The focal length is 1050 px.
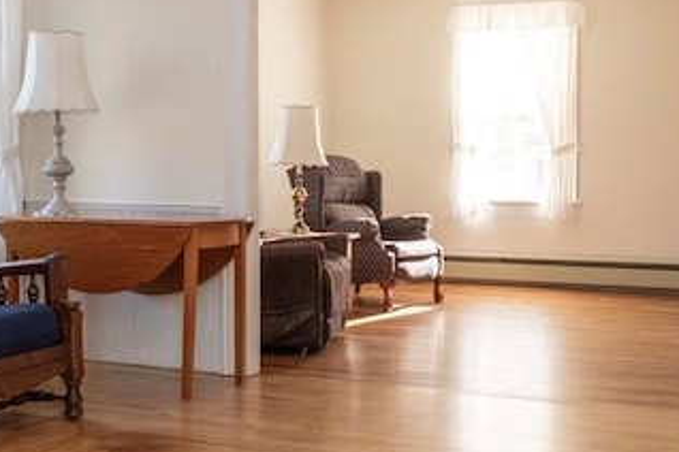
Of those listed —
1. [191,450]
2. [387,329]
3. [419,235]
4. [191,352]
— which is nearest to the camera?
[191,450]

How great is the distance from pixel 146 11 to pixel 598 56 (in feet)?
13.8

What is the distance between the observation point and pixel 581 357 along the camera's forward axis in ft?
16.6

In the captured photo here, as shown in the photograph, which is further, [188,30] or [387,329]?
[387,329]

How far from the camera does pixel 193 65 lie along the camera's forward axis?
15.2ft

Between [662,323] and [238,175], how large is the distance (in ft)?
9.59

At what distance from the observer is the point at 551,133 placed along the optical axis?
7.92 meters

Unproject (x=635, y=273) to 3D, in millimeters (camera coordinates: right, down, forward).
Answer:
(2155, 349, 7766)

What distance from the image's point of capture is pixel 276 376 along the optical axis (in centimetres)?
461

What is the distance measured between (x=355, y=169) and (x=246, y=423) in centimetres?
372

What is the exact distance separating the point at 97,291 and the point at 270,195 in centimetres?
330

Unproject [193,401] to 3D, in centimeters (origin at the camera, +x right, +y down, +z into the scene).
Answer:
(-57, 68, 407)

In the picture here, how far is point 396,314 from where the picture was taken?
6.53 meters

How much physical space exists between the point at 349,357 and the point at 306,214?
193 centimetres

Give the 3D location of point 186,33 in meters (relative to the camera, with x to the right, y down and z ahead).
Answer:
(-0.68, -0.86, 4.64)

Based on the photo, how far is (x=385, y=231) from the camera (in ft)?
23.4

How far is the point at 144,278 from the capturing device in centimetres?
409

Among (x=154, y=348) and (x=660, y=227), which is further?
(x=660, y=227)

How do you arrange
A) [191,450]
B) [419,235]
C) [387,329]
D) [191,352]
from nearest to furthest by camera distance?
[191,450] → [191,352] → [387,329] → [419,235]

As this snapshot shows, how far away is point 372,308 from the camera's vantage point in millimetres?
6841

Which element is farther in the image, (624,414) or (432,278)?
(432,278)

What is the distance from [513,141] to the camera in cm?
808

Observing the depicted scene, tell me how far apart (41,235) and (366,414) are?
4.99ft
